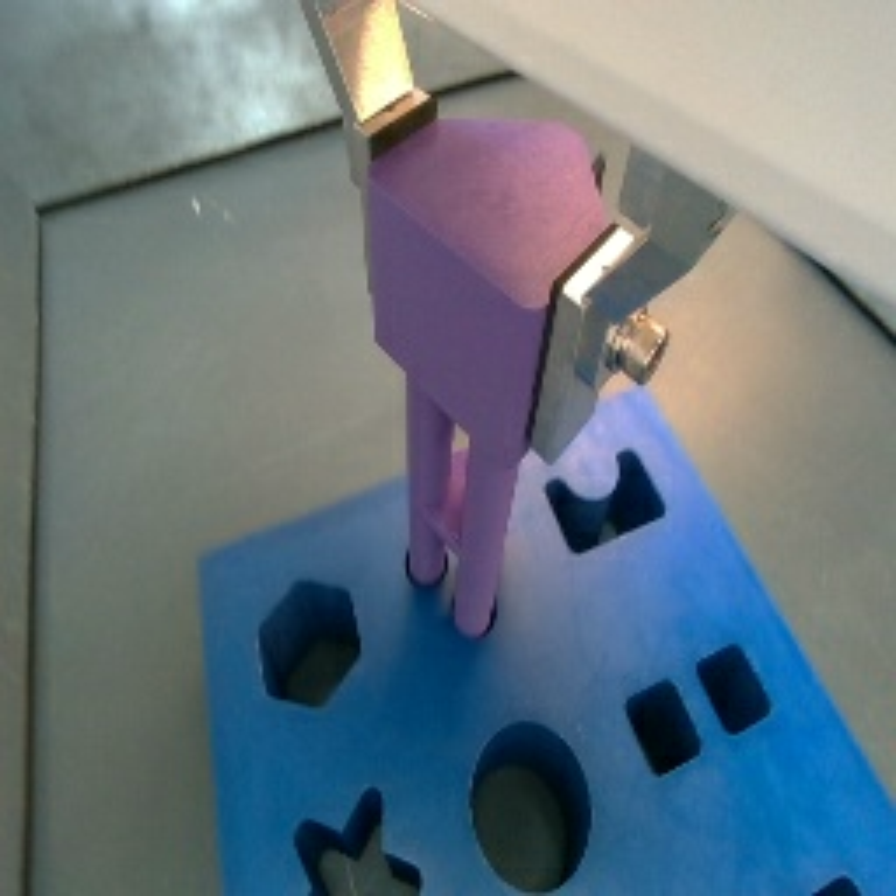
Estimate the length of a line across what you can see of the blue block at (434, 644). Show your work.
True span ≈ 23.7 cm
Edges: (208, 644), (796, 644)
Apparent span = 796 - 208 = 588 px
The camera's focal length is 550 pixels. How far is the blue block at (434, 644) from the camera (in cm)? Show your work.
Depth = focal length * true span / apparent span = 550 * 23.7 / 588 = 22.2 cm
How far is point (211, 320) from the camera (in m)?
0.378
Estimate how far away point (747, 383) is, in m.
0.349
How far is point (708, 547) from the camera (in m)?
0.239
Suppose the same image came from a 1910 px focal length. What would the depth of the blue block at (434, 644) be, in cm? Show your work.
Depth = focal length * true span / apparent span = 1910 * 23.7 / 588 = 77.0 cm
